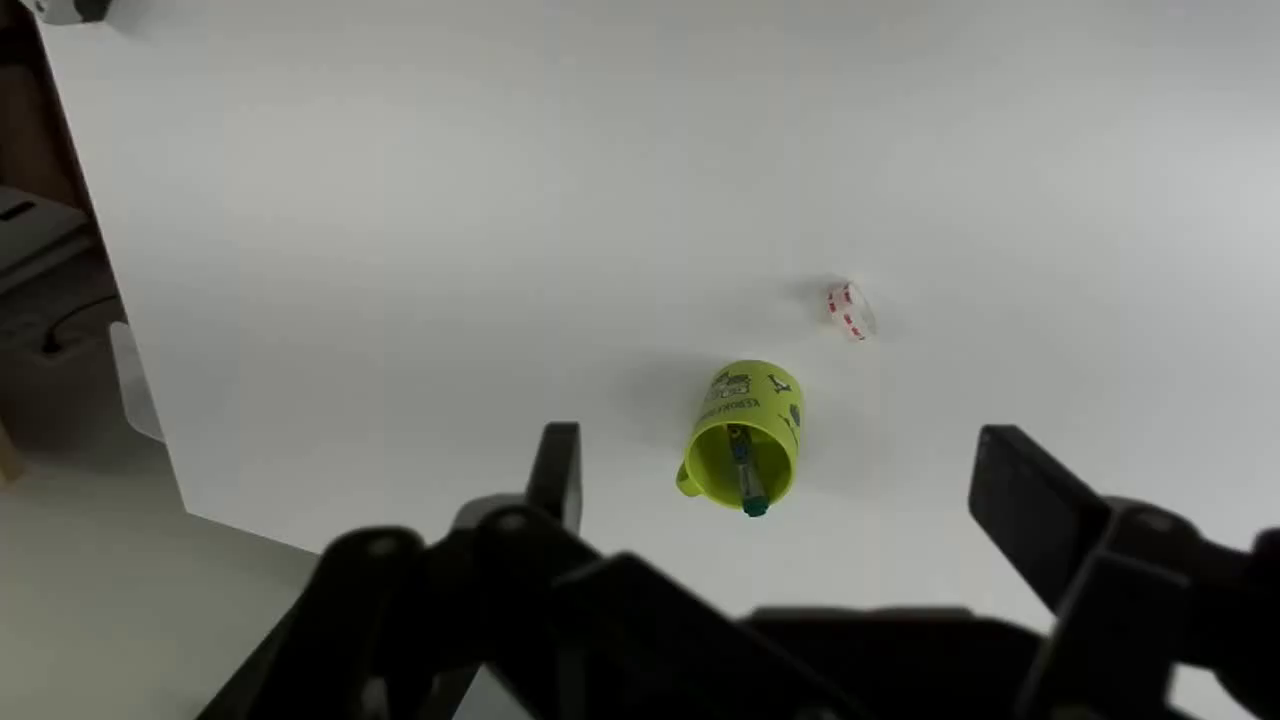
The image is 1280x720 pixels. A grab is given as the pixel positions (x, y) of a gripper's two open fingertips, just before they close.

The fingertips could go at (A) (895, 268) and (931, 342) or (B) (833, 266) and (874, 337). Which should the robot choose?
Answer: B

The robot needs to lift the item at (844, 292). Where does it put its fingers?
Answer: [[826, 314], [875, 293]]

